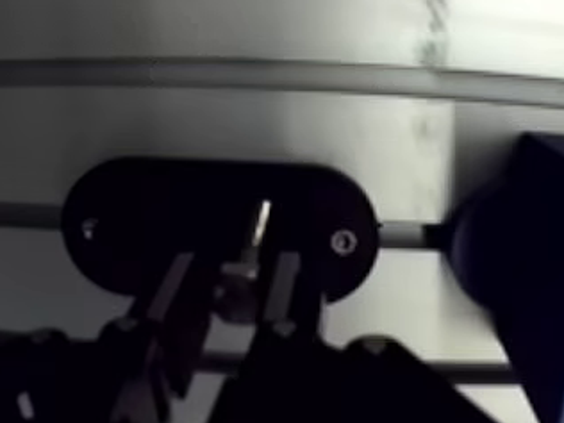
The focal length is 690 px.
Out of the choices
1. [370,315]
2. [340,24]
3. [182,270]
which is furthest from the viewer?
[370,315]

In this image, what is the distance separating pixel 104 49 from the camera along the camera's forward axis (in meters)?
0.21

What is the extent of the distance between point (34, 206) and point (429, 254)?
5.49 inches

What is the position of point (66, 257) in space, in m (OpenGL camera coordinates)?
(-0.076, -0.016, -0.233)

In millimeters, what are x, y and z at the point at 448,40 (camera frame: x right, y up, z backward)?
(51, 53, -203)

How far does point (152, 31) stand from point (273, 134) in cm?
5.2

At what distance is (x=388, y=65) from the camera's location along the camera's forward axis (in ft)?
0.68

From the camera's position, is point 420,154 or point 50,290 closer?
point 420,154

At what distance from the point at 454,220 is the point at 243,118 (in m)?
0.07

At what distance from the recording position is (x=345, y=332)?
231 millimetres

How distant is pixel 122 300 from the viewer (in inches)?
9.24

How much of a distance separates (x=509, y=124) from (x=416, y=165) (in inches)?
1.29

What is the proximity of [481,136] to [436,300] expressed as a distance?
57 millimetres

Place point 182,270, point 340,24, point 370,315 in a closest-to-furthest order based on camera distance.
point 182,270 → point 340,24 → point 370,315

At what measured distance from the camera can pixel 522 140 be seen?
0.677ft

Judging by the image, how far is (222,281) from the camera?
0.576ft

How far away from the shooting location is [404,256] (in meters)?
0.22

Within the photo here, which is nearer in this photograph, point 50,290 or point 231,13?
point 231,13

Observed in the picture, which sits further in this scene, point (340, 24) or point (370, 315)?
point (370, 315)

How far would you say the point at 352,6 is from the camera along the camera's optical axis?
0.668ft

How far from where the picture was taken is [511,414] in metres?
0.23

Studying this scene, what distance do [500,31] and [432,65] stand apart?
2.4 cm

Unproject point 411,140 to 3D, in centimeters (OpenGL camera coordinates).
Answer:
(4.1, 2.3, -21.3)
